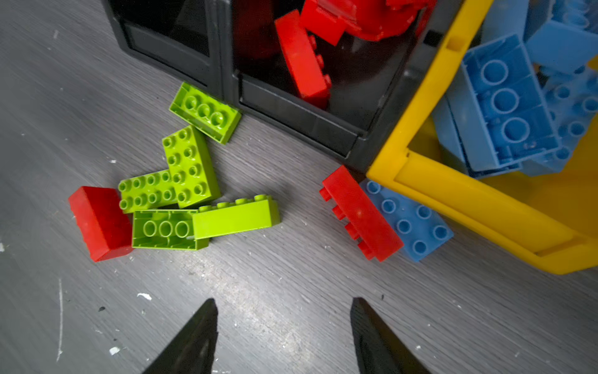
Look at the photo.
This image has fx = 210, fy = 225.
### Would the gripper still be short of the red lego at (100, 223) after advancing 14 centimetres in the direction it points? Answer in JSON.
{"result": false}

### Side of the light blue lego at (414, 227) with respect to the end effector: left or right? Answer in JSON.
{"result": "right"}

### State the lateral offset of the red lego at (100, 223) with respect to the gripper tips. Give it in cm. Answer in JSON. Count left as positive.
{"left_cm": 16.2}

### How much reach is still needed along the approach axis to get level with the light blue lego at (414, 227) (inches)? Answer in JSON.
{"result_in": 2.2}

